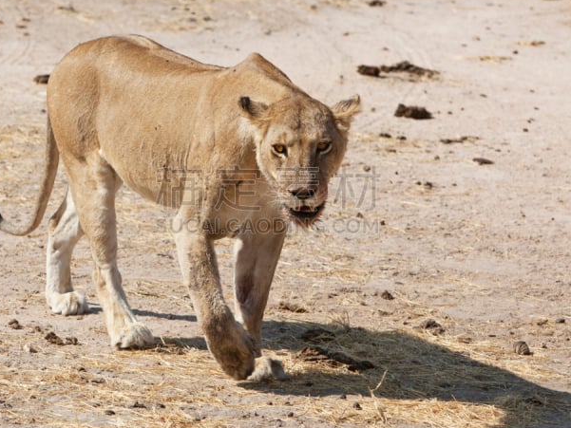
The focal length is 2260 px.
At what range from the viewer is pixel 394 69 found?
28.5m

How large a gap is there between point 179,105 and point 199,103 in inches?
14.7

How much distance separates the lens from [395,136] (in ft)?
78.5

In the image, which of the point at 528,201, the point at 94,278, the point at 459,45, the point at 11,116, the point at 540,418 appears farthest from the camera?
the point at 459,45

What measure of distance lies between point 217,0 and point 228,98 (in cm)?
2338

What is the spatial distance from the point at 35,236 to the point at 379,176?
469 cm

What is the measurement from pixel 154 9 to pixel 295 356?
70.8 ft

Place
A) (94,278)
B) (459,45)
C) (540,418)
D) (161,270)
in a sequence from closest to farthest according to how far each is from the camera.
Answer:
(540,418) < (94,278) < (161,270) < (459,45)

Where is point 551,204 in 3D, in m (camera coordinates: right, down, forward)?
(2.37, -0.08, 20.14)

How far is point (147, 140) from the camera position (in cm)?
1284

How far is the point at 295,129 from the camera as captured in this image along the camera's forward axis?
10842 millimetres

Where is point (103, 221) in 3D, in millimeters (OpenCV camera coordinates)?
(-1083, 45, 13390)

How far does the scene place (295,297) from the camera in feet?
50.4

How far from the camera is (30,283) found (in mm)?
15380

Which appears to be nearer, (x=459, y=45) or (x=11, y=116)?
(x=11, y=116)

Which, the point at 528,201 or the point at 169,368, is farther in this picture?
the point at 528,201

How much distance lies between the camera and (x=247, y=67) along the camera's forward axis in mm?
12252

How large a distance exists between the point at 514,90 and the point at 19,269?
499 inches

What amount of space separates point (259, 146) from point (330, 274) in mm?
5218

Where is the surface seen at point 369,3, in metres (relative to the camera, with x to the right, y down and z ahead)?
(1.35, -3.40, 36.40)

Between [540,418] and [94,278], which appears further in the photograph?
[94,278]

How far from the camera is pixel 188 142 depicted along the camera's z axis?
12.3 meters

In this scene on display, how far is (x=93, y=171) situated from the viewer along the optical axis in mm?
13685
